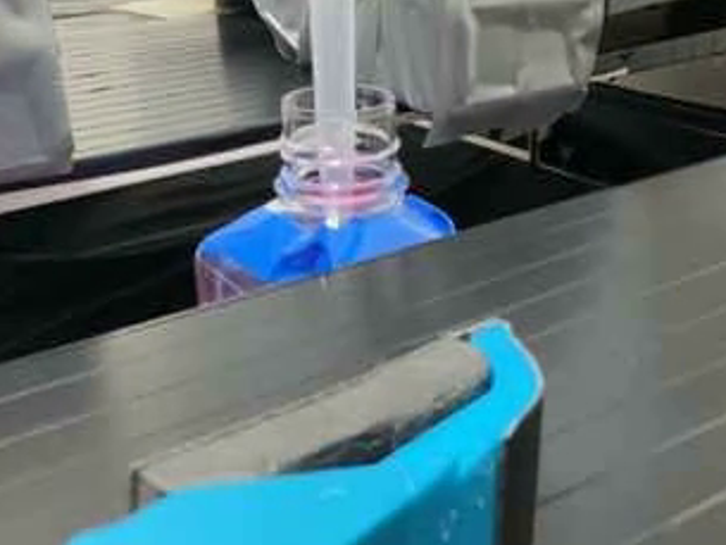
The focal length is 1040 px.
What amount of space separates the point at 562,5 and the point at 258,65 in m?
0.163

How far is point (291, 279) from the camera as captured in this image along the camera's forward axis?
266 mm

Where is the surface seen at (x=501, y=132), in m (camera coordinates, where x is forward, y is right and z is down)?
(0.430, 0.058, -0.059)

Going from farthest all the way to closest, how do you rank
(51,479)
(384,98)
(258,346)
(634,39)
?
1. (634,39)
2. (384,98)
3. (258,346)
4. (51,479)

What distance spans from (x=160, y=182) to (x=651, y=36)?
0.280 meters

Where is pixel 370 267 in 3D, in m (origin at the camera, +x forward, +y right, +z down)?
(0.271, 0.002, -0.001)

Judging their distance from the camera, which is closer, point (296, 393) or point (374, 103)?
point (296, 393)

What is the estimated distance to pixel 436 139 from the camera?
40.2cm

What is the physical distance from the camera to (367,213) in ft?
0.993

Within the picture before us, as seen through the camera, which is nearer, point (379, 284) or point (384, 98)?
point (379, 284)

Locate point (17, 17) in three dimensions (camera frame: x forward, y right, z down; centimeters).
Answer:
(32.8, -10.8, -8.0)

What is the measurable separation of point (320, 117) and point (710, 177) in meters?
0.127

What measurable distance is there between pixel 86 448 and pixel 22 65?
0.178m

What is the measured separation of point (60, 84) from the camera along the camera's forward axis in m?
0.344

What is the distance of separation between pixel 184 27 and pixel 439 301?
42.0cm

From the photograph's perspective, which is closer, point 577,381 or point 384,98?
point 577,381

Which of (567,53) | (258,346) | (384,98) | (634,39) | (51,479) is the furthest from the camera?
(634,39)

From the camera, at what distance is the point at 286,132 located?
309mm

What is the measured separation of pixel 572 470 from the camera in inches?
7.25

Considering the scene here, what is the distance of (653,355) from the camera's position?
0.223 metres

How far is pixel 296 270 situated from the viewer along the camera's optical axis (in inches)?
11.37

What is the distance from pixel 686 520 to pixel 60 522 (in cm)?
10.3

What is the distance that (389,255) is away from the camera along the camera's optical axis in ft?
0.916
